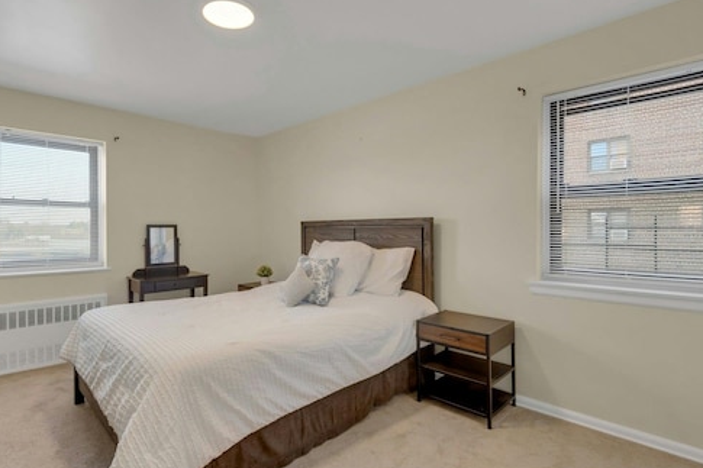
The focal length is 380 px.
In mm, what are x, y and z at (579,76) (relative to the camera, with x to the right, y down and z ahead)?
(1416, -992, 2553)

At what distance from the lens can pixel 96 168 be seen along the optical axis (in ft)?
12.0

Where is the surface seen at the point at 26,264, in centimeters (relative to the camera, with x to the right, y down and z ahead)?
(-297, 28, 322)

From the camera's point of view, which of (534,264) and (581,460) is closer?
(581,460)

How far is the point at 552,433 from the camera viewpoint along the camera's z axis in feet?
7.81

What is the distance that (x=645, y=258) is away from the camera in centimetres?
241

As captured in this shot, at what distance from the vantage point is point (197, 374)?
1589 millimetres

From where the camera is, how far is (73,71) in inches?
108

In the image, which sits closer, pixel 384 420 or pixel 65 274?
pixel 384 420

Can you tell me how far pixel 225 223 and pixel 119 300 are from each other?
4.84 feet

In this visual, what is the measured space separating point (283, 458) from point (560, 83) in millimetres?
2820

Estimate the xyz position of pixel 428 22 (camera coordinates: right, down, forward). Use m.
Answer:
(0.44, -1.25, 2.32)

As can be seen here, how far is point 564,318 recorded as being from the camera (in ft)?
8.45

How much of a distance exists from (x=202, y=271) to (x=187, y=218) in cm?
65

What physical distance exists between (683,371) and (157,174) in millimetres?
4532

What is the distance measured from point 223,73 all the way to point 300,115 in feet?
4.10

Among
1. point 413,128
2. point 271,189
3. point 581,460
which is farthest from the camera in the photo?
point 271,189

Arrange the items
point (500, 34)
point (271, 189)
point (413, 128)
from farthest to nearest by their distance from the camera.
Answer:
point (271, 189)
point (413, 128)
point (500, 34)

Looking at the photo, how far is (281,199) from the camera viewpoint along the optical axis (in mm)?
4667

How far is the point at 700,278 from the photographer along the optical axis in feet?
7.33

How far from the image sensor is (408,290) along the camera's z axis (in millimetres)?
3235

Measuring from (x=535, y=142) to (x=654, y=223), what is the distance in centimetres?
83

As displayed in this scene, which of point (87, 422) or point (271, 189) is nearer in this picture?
point (87, 422)
